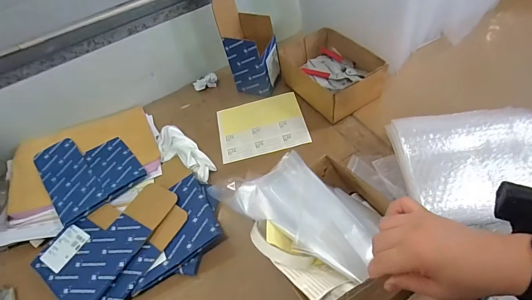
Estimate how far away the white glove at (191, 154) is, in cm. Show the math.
Edges: (161, 130), (216, 170)
True size ≈ 14.4 cm
Size in pixels = √((216 − 161)² + (170 − 130)²) = 68 px
Focal length ≈ 330 px
Distance = focal length × true size / size in pixels = 330 × 14.4 / 68 = 69.9 cm
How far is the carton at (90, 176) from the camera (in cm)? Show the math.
Edges: (48, 195), (130, 149)
True size ≈ 19.7 cm
Size in pixels = √((130 − 48)² + (195 − 149)²) = 94 px
Distance = focal length × true size / size in pixels = 330 × 19.7 / 94 = 69.2 cm
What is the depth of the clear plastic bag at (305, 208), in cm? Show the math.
Edges: (212, 185), (365, 280)
True size ≈ 23.7 cm
Size in pixels = √((365 − 212)² + (280 − 185)²) = 180 px
Distance = focal length × true size / size in pixels = 330 × 23.7 / 180 = 43.5 cm
